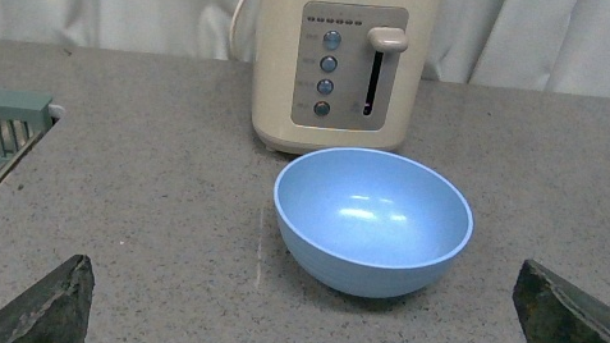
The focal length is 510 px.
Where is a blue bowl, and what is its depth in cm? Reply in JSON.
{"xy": [372, 223], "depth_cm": 41.3}
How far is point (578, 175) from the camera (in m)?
0.514
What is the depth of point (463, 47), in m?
0.676
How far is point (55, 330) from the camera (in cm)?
8.2
